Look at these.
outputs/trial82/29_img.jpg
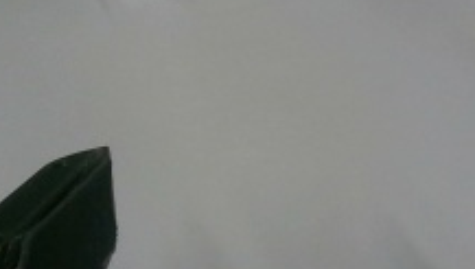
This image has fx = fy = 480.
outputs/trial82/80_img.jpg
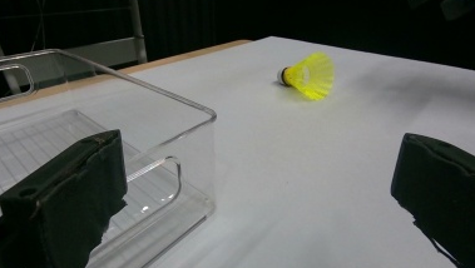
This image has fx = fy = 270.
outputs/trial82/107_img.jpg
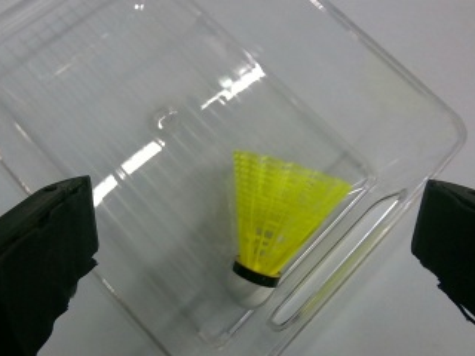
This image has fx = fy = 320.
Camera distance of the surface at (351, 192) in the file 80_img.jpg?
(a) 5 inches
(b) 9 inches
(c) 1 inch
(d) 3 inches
b
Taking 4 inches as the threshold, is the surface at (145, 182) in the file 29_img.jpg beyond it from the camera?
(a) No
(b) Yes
b
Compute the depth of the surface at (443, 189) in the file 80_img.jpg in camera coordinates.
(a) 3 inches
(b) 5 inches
a
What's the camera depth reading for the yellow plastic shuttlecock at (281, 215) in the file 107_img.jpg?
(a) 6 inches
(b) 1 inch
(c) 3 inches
a
